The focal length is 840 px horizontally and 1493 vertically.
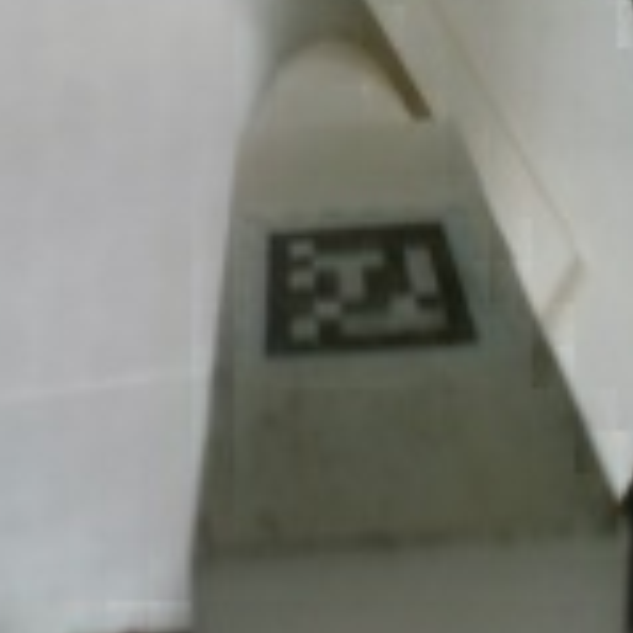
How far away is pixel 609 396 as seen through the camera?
13.3 centimetres

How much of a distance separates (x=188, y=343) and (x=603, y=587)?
0.104 m

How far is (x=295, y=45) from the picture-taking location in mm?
145

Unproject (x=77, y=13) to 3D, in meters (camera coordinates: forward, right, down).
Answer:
(0.141, -0.040, -0.029)

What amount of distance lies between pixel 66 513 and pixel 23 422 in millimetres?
12

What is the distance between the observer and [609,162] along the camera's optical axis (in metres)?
0.127

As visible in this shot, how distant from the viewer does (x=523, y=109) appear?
0.125m

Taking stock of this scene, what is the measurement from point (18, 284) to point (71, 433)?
1.8 cm

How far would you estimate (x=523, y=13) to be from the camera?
12.2 centimetres

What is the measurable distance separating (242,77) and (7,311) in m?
0.048

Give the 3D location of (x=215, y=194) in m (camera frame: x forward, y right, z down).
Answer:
(0.149, -0.018, -0.012)

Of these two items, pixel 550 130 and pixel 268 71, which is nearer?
pixel 550 130

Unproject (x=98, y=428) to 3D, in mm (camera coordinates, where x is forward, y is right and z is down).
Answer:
(155, -40, 11)

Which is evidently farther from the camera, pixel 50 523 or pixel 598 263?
pixel 50 523

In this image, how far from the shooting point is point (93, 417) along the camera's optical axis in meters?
0.154

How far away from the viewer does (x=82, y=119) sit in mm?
145

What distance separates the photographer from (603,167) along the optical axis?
0.417 feet

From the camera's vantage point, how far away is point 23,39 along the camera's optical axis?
0.464ft

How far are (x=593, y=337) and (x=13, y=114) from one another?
98 millimetres
